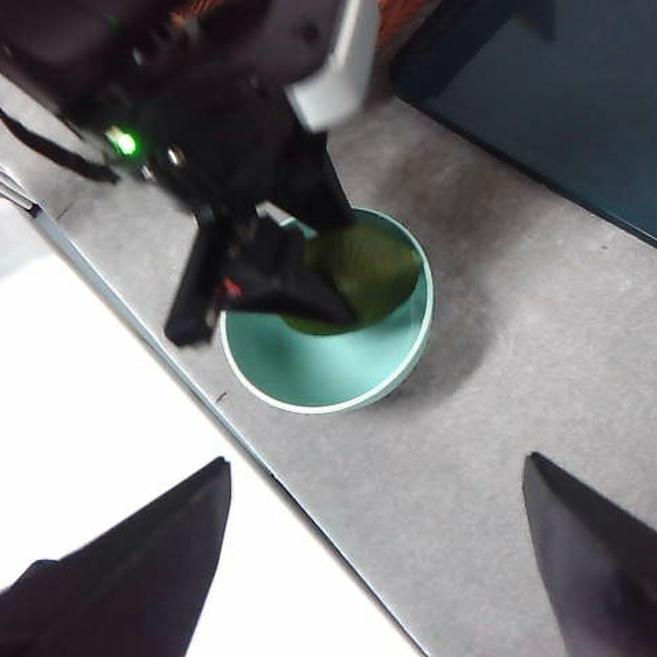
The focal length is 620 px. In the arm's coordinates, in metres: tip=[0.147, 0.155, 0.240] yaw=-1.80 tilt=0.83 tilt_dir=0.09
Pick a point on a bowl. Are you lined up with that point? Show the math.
Bowl: pixel (338, 359)
Going straight down, the gripper lands at: (516, 549)
Error right in the image ≈ -0.094 m
Error up in the image ≈ 0.107 m
Image right, in the arm's axes = (cos(yaw), sin(yaw)) = (cos(-1.80), sin(-1.80)) = (-0.227, -0.974)
Image up, in the arm's axes = (-sin(yaw), cos(yaw)) = (0.974, -0.227)
Move = error right × image right + error up × image up = -0.094 × (-0.227, -0.974) + 0.107 × (0.974, -0.227) = (0.126, 0.067) m
Target = tip + move = (0.147, 0.155) + (0.126, 0.067) = (0.273, 0.222) m
Length of the move = √(0.126² + 0.067²) = 0.143 m
Lined up (within 0.02 m)? 0.143 ≥ 0.02, so no
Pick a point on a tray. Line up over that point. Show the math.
Tray: pixel (598, 110)
Going straight down, the gripper lands at: (516, 549)
Error right in the image ≈ 0.072 m
Error up in the image ≈ 0.252 m
Image right, in the arm's axes = (cos(yaw), sin(yaw)) = (cos(-1.80), sin(-1.80)) = (-0.227, -0.974)
Image up, in the arm's axes = (-sin(yaw), cos(yaw)) = (0.974, -0.227)
Move = error right × image right + error up × image up = 0.072 × (-0.227, -0.974) + 0.252 × (0.974, -0.227) = (0.229, -0.127) m
Target = tip + move = (0.147, 0.155) + (0.229, -0.127) = (0.376, 0.028) m
Length of the move = √(0.229² + (-0.127)²) = 0.262 m
Lined up before the move (within 0.02 m)? 0.262 ≥ 0.02, so no
